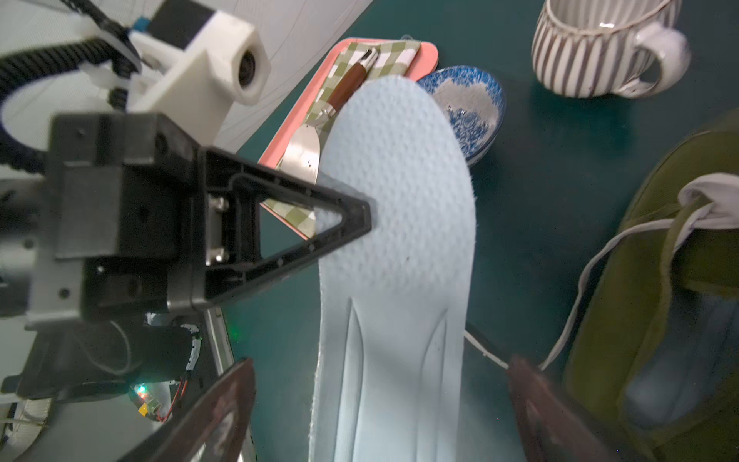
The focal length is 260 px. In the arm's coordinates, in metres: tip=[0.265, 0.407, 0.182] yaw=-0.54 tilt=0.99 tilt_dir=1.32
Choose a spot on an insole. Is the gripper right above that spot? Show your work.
Insole: at (399, 240)
Going straight down, the gripper lands at: (405, 373)
Error right in the picture ≈ 0.007 m (measured in the arm's xy plane; from this camera angle, the point appears left of the landing spot)
Error up in the picture ≈ 0.056 m
Picture right, in the arm's axes = (cos(yaw), sin(yaw)) = (cos(-0.54), sin(-0.54)) = (0.858, -0.514)
Picture up, in the arm's axes = (-sin(yaw), cos(yaw)) = (0.514, 0.858)
Move = error right · picture right + error up · picture up = 0.007 · (0.858, -0.514) + 0.056 · (0.514, 0.858) = (0.035, 0.044) m
Target = tip + move = (0.265, 0.407) + (0.035, 0.044) = (0.300, 0.451) m
Length of the move = √(0.035² + 0.044²) = 0.056 m
Lined up (within 0.02 m)? 0.056 ≥ 0.02, so no
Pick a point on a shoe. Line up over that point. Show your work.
Shoe: at (640, 320)
Going straight down, the gripper lands at: (405, 373)
Error right in the picture ≈ 0.127 m
Error up in the picture ≈ 0.029 m
Picture right, in the arm's axes = (cos(yaw), sin(yaw)) = (cos(-0.54), sin(-0.54)) = (0.858, -0.514)
Picture up, in the arm's axes = (-sin(yaw), cos(yaw)) = (0.514, 0.858)
Move = error right · picture right + error up · picture up = 0.127 · (0.858, -0.514) + 0.029 · (0.514, 0.858) = (0.124, -0.040) m
Target = tip + move = (0.265, 0.407) + (0.124, -0.040) = (0.389, 0.367) m
Length of the move = √(0.124² + (-0.040)²) = 0.130 m
Already lined up (within 0.02 m)? 0.130 ≥ 0.02, so no
